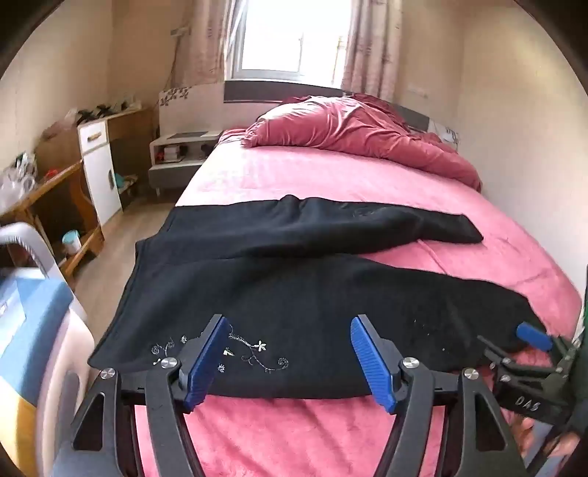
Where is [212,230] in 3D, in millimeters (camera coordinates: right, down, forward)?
(-139, -46, 396)

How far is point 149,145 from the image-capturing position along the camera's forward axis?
151.2cm

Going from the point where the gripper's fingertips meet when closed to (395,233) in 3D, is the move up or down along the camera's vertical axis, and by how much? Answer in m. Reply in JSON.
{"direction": "up", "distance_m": 0.080}

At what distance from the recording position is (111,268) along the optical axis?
922 millimetres

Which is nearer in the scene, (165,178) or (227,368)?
(227,368)

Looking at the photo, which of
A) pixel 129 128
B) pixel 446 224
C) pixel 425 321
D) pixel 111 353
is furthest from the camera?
pixel 129 128

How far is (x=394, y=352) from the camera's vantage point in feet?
0.26

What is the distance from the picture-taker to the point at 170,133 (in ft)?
4.98

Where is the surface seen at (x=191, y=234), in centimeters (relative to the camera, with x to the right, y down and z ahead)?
(-17.2, -3.7, 37.4)

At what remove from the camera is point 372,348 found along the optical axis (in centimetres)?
8.4

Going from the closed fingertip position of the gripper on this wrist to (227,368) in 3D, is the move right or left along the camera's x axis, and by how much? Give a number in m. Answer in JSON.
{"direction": "left", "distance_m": 0.065}

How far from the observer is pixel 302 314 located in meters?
0.28

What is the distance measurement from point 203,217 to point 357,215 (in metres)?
0.33

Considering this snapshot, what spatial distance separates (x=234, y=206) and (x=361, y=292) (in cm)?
31.9

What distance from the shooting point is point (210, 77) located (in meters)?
1.29

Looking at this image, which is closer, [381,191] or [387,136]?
[381,191]

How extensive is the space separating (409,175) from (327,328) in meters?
0.98

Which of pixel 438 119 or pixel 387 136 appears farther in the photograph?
pixel 438 119

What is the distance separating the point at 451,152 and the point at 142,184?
8.263 feet

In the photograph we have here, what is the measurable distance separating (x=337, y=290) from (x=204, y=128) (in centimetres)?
181.7

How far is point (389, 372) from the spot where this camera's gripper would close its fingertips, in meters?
0.07

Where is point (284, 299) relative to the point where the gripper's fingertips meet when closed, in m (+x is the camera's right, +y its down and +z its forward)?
(-0.006, 0.024, 0.164)

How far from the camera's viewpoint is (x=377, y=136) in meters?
1.06

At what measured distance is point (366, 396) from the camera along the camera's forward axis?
20.7 centimetres

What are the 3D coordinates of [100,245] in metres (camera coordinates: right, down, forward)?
(-1.131, -0.059, 1.008)

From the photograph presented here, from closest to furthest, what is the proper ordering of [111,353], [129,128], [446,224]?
1. [111,353]
2. [446,224]
3. [129,128]

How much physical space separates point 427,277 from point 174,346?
0.40 m
